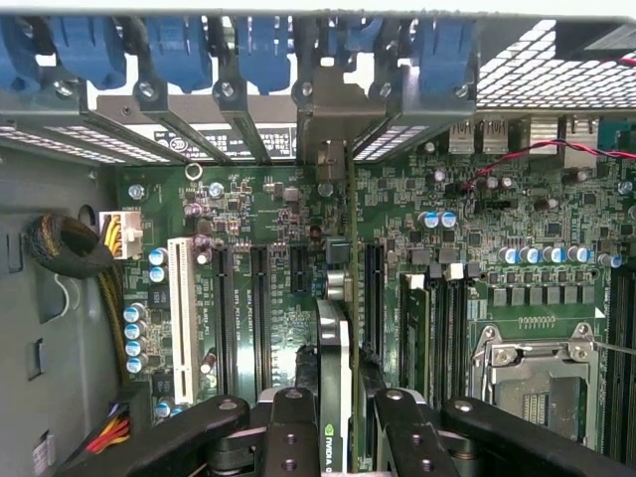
- Tell me which of the green motherboard at pixel x=268, y=288 and the gpu at pixel x=334, y=378 is more distant from the lens. Reply in plain English.
- The farther one is the green motherboard.
- Report the point-to-point distance between the gpu at pixel x=334, y=378 and the green motherboard at pixel x=268, y=288. Measure in millimeters. A rough figure will do. Reply in plain English.
- I get 83 millimetres.
- how much further is pixel x=607, y=317 than pixel x=462, y=404 from the cam
Measure in millimeters. A rough figure will do. Reply in plain English.
- It's 125 millimetres farther away.
- Depth reading at pixel x=129, y=235? Measure in millimeters. A rough figure will do. Reply in plain English.
- Looks like 188 millimetres.
- Checking: how far is pixel x=161, y=374 from my camera right now? Measure in millimeters. A rough figure will do. Reply in plain English.
- Maybe 211 millimetres.
